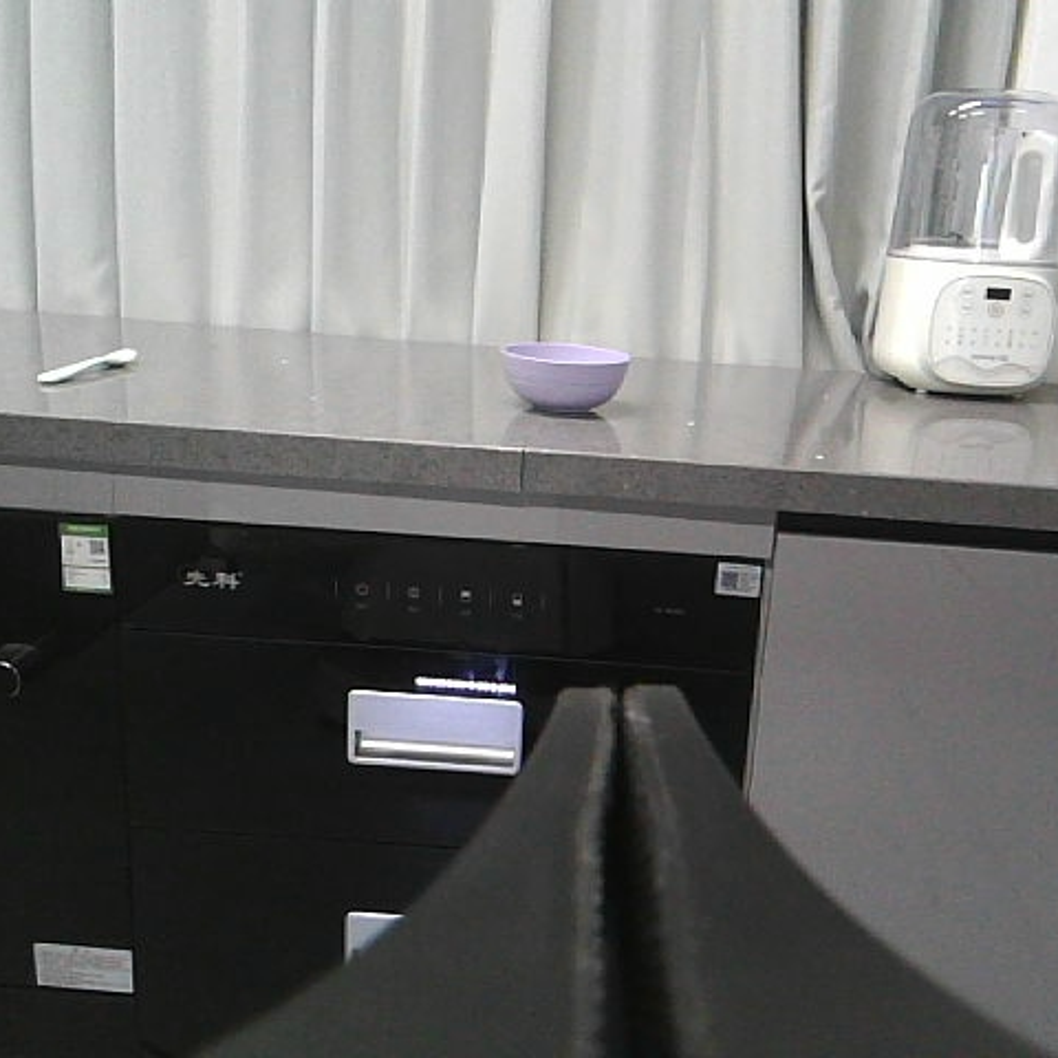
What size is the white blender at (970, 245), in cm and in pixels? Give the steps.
Actual span ≈ 36.9 cm
Opposite edges: (954, 394), (987, 91)
Span in the image = √((987 - 954)² + (394 - 91)²) = 305 px
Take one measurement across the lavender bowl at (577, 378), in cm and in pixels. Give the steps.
Actual span ≈ 11.9 cm
Opposite edges: (505, 378), (624, 378)
Span in the image = 624 - 505 = 119 px
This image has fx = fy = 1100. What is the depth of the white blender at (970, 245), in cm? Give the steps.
Distance from the camera = focal length × actual span / span in the image = 1100 × 36.9 / 305 = 133.1 cm
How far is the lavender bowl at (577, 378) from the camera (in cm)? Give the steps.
Distance from the camera = focal length × actual span / span in the image = 1100 × 11.9 / 119 = 110.0 cm
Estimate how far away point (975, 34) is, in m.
1.501
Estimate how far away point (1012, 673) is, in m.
1.006
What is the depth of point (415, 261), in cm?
155.0
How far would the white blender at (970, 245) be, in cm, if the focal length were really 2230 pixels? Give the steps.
Distance from the camera = focal length × actual span / span in the image = 2230 × 36.9 / 305 = 269.8 cm
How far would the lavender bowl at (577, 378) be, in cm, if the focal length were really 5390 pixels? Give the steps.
Distance from the camera = focal length × actual span / span in the image = 5390 × 11.9 / 119 = 539.0 cm
